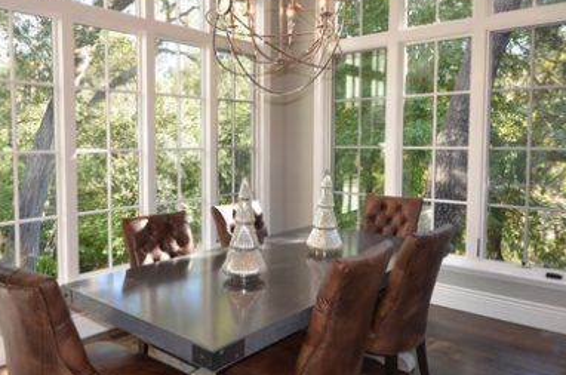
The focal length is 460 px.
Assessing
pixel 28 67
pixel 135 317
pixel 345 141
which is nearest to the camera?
pixel 135 317

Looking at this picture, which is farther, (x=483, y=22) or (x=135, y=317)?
(x=483, y=22)

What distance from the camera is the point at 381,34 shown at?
4438 millimetres

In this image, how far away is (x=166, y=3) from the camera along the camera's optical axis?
3811 millimetres

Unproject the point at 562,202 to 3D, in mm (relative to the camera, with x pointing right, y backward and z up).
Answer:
(2095, -3786, -103)

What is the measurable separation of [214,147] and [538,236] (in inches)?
109

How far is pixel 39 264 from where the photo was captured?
306 centimetres

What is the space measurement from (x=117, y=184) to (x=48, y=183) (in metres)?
0.57

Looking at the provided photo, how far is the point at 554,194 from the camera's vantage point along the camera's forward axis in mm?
3809

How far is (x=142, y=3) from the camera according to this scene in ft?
11.7

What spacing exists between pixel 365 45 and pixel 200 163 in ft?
6.47

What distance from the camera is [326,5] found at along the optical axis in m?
2.14

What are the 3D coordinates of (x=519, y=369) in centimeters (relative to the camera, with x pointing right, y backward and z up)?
(145, -311, -113)

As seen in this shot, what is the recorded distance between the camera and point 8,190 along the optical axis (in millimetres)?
2854

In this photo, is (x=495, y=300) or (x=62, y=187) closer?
(x=62, y=187)

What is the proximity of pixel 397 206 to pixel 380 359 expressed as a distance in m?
1.08

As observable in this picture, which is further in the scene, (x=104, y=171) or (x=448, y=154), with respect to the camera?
(x=448, y=154)

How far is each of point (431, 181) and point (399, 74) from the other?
1.03 metres

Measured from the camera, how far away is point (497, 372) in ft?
10.0

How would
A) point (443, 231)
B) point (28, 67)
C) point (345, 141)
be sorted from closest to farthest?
point (443, 231) → point (28, 67) → point (345, 141)

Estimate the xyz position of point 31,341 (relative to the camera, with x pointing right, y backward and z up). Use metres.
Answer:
(-0.83, -1.45, -0.51)

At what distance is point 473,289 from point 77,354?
3484 millimetres

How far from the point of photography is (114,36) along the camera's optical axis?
11.2 ft
